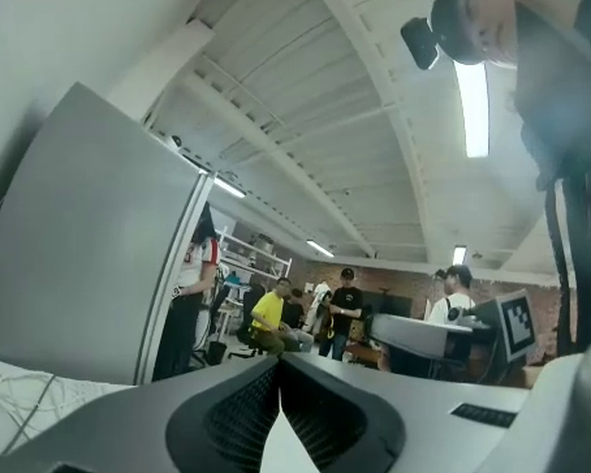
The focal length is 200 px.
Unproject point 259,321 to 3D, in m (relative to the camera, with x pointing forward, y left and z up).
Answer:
(2.303, 0.444, -1.063)

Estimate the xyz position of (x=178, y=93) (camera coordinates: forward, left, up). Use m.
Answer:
(1.834, 1.327, 1.716)

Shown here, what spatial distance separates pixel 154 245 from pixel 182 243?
3.72 inches

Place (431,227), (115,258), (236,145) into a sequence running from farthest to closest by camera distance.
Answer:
1. (431,227)
2. (236,145)
3. (115,258)

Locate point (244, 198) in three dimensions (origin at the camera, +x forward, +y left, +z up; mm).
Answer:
(4028, 1071, 804)

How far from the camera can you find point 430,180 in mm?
2262

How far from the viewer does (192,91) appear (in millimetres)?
1642

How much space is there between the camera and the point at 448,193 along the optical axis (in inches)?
92.00

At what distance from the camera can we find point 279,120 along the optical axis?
2.060m

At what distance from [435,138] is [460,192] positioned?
1016 mm

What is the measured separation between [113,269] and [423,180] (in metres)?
2.998

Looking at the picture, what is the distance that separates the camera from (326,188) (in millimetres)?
3182

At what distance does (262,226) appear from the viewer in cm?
453.3

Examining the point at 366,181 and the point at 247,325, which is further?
the point at 366,181

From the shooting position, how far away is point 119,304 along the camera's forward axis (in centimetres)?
42.9

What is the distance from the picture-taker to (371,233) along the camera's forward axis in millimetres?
4303

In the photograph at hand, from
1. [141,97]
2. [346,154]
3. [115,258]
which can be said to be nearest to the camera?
[115,258]

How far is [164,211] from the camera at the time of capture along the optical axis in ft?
1.803

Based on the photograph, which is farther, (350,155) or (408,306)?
(408,306)

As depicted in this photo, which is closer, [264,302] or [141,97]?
[141,97]

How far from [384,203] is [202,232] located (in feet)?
9.326

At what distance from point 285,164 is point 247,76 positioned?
1.226 meters

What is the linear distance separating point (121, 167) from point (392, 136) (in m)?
2.253
